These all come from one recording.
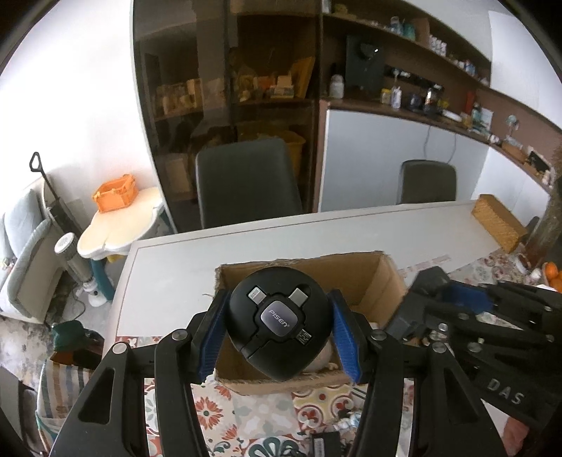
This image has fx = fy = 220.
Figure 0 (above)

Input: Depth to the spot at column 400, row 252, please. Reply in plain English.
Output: Roughly 48.7 cm.
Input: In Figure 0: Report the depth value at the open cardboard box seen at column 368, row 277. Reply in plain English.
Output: The open cardboard box seen at column 368, row 277 sits about 31.5 cm away.
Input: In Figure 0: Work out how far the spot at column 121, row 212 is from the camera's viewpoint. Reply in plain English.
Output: It's roughly 109.0 cm from the lens.
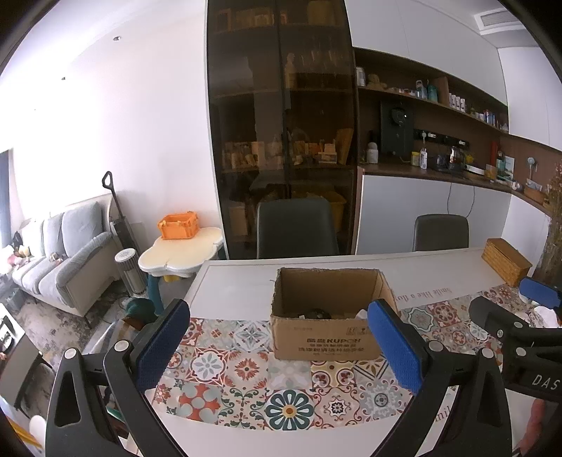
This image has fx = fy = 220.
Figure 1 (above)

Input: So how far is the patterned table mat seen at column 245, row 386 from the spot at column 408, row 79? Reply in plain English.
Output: I get 193.1 cm.
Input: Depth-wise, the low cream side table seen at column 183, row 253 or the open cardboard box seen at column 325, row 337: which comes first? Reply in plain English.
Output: It's the open cardboard box.
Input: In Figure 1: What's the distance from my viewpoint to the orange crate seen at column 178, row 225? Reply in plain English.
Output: 149.1 cm.
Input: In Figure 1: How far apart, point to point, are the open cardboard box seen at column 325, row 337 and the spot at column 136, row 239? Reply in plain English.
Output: 209.0 cm
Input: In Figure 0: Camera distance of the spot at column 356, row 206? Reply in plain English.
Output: That's 118.5 cm.
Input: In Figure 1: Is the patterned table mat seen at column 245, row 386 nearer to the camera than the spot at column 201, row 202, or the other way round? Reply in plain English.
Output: The patterned table mat seen at column 245, row 386 is nearer the lens.
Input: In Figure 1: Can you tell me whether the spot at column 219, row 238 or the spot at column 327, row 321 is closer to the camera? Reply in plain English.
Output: Closer: the spot at column 327, row 321
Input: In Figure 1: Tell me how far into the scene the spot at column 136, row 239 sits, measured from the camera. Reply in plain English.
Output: Its depth is about 181.0 cm.
